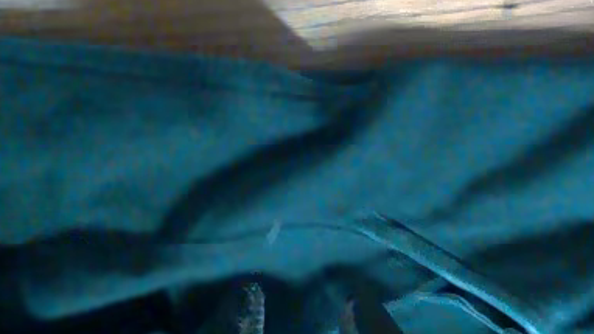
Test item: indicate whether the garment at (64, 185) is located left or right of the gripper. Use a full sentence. Horizontally, the garment at (64, 185) is offset from the gripper to the left.
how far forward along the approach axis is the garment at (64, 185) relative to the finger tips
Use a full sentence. To be level with the garment at (64, 185), the gripper must still advance 2 in.
